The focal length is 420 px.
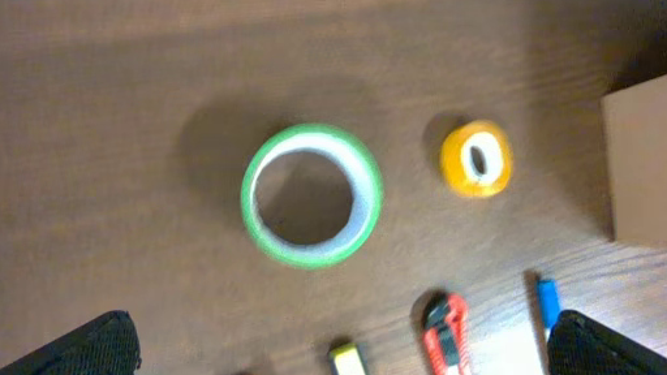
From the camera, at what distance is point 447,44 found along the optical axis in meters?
0.35

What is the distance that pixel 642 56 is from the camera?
1.240 feet

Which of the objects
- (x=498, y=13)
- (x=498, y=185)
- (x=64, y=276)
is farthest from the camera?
(x=498, y=13)

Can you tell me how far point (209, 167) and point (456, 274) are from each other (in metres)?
0.21

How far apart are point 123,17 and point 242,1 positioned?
3.41 inches

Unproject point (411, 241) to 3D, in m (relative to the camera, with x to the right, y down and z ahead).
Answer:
(0.061, 0.043, 0.332)

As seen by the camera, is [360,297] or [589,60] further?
[589,60]

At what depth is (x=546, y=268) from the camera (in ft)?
1.15

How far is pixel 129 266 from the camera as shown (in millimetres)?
299

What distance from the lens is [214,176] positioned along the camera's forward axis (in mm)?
312

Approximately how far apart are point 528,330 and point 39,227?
0.38 m

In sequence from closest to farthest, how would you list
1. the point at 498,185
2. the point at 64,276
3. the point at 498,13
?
1. the point at 64,276
2. the point at 498,185
3. the point at 498,13

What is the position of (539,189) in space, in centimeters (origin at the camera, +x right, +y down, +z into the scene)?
(17.6, 0.2, 35.3)

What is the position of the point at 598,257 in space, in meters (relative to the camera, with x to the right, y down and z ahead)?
(0.231, 0.061, 0.359)

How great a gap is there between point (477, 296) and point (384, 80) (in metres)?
0.19

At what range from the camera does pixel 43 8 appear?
30.0cm

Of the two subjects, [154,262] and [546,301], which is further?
[546,301]

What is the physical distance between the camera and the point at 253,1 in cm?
32.3

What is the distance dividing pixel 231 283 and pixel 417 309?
14.4 cm

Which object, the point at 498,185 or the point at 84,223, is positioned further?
the point at 498,185

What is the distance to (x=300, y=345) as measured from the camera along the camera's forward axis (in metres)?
0.32

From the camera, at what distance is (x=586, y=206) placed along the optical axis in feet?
1.18

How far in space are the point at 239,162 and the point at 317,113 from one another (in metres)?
0.07
